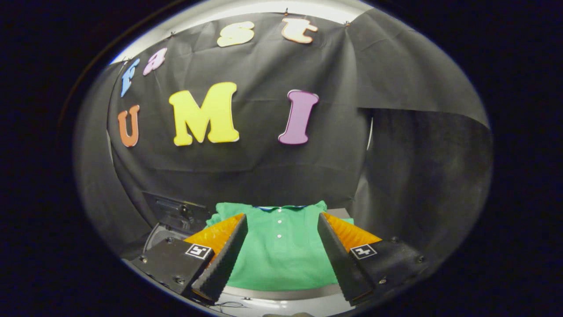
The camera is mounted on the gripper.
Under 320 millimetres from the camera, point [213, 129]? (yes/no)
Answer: No
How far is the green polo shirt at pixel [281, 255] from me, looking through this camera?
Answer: 24.3 centimetres
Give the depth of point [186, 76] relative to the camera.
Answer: 44.0 centimetres
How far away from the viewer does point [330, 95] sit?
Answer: 60.0 centimetres
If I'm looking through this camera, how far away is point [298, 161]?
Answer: 76.6 centimetres
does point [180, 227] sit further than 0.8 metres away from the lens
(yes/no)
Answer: No
